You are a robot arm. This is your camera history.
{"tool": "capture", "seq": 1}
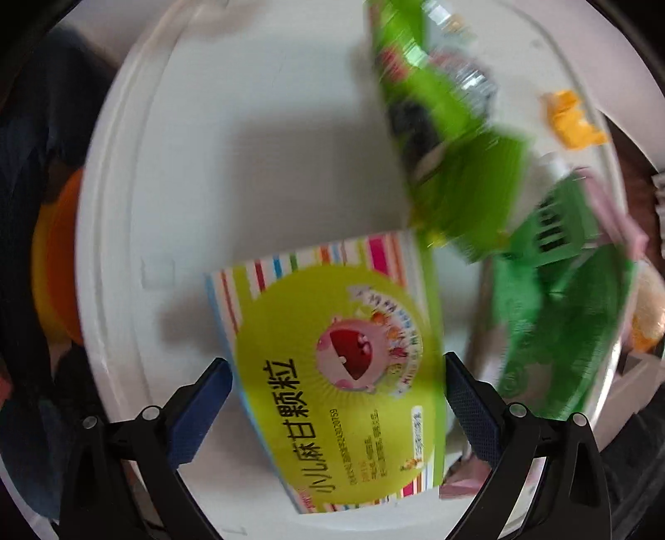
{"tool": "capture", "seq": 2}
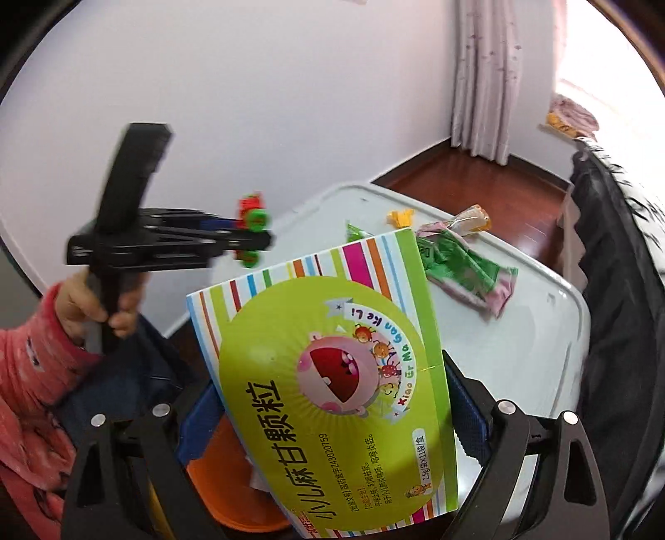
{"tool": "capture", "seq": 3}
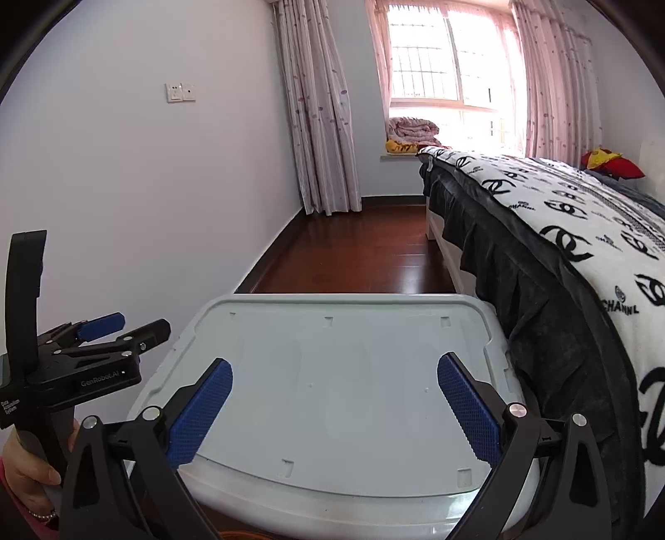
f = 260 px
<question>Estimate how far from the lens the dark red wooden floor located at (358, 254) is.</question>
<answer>1501 mm.</answer>
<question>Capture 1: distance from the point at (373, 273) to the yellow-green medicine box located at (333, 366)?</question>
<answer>36 mm.</answer>
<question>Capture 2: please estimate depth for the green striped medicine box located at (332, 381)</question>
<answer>84 mm.</answer>
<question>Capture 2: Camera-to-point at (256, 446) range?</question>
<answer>86 mm.</answer>
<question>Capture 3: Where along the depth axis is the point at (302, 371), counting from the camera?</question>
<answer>405 mm.</answer>
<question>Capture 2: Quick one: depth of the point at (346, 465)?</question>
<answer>84 mm.</answer>
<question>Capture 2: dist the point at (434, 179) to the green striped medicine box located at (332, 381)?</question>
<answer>1591 mm.</answer>
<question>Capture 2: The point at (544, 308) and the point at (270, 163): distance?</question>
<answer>824 mm.</answer>
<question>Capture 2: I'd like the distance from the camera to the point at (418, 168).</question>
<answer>1473 mm.</answer>
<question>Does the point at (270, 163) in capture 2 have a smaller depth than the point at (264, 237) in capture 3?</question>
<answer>Yep.</answer>
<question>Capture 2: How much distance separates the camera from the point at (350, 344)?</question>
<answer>84 mm.</answer>
